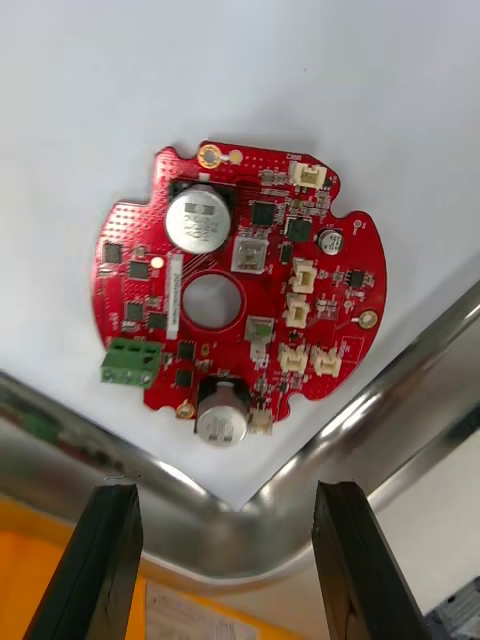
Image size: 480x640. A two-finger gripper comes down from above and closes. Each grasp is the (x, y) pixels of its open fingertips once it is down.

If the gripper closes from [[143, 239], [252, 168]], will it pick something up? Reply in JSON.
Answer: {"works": true}

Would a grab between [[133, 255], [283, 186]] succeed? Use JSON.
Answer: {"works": true}

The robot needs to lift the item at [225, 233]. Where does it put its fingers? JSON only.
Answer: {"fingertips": [[132, 211], [270, 217]]}

